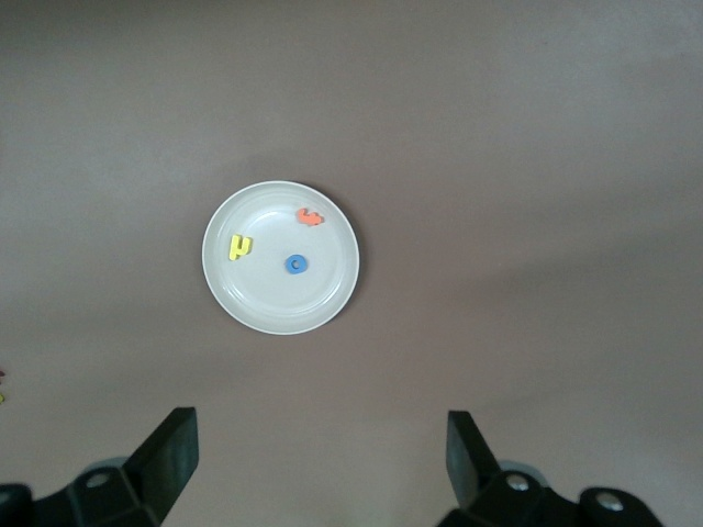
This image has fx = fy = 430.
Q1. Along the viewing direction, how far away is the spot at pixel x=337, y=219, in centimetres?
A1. In camera coordinates, the spot at pixel x=337, y=219 has a depth of 53 cm.

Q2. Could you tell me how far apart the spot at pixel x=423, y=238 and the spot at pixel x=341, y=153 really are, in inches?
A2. The straight-line distance between the spot at pixel x=423, y=238 and the spot at pixel x=341, y=153 is 6 in.

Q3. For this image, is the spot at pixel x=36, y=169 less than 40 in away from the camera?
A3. yes

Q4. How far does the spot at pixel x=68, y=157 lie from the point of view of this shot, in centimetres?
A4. The camera is separated from the spot at pixel x=68, y=157 by 54 cm.

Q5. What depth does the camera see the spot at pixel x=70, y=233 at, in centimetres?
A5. From where the picture was taken, the spot at pixel x=70, y=233 is about 56 cm away.

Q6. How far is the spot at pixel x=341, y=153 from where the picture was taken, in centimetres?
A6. The range from the camera to the spot at pixel x=341, y=153 is 52 cm.

